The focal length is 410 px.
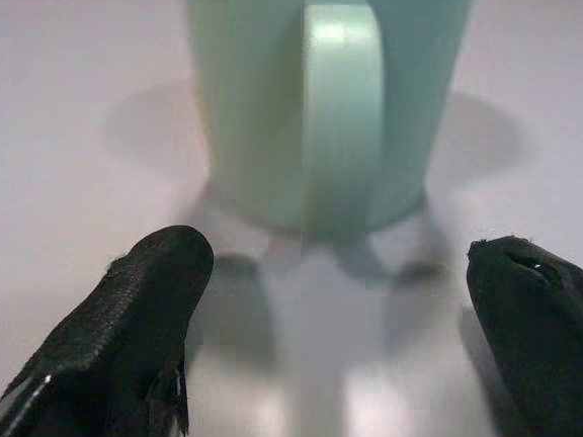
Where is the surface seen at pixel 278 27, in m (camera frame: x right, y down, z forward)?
(-0.003, -0.040, 0.087)

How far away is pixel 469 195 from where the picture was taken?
142mm

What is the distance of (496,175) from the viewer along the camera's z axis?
0.496ft

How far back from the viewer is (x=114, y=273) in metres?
0.072

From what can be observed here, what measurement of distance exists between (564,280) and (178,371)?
7.1cm

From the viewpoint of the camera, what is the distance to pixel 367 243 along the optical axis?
125 millimetres

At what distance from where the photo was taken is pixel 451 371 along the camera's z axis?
95 millimetres

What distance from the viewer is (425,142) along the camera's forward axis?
120mm

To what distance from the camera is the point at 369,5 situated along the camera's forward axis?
0.080 meters

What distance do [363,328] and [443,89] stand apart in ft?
0.219

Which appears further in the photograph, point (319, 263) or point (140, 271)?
point (319, 263)

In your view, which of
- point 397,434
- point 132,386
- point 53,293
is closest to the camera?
point 132,386

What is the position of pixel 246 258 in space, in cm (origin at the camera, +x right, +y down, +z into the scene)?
(-1.3, 1.2, 12.2)

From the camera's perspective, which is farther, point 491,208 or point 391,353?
point 491,208

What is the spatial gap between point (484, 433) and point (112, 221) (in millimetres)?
122

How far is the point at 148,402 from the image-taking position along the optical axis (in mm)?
67

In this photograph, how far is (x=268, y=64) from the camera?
0.093 m

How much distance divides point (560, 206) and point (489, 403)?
8.2cm

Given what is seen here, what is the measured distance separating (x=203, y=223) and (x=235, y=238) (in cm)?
1.3

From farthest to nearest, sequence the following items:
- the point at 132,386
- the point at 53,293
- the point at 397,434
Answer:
1. the point at 53,293
2. the point at 397,434
3. the point at 132,386

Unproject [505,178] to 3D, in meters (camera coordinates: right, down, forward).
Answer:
(0.079, -0.015, 0.150)

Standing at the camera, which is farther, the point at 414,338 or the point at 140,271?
the point at 414,338

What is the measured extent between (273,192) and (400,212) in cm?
4.3
